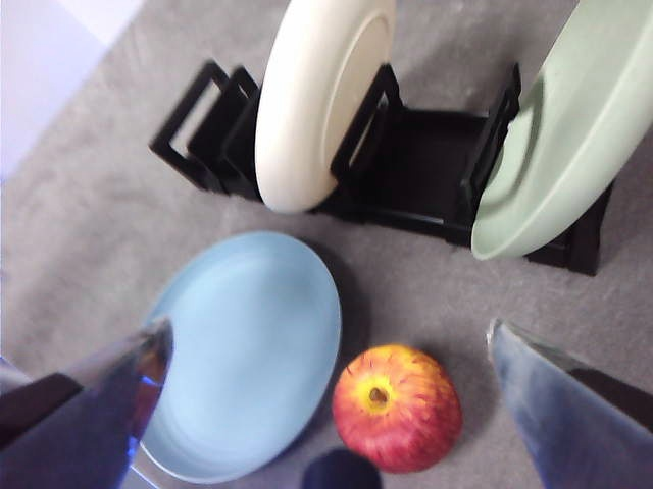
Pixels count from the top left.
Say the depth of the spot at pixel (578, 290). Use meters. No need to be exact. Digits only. 0.30
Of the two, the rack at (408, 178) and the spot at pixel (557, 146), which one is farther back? rack at (408, 178)
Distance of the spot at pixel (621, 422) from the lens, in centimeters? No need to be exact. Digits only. 8
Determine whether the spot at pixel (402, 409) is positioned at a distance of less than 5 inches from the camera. no
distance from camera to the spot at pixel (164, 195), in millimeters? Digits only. 545
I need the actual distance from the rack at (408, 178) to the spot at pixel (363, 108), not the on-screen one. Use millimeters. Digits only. 74
